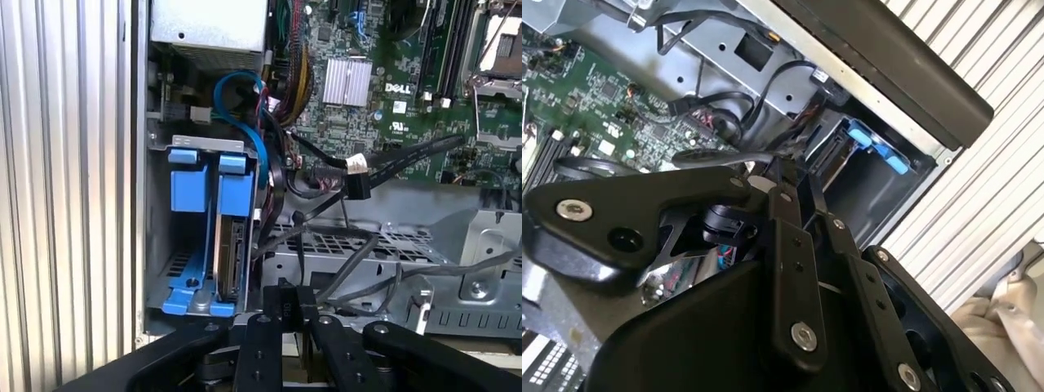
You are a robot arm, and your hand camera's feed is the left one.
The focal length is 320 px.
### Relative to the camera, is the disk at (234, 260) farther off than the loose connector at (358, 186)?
Yes.

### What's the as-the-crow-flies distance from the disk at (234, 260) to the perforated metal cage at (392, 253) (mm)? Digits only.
160

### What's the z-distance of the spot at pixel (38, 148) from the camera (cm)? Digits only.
34.5

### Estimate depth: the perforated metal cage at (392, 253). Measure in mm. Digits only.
299

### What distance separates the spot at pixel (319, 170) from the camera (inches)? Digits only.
13.2

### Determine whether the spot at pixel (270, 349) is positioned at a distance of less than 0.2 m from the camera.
Yes.

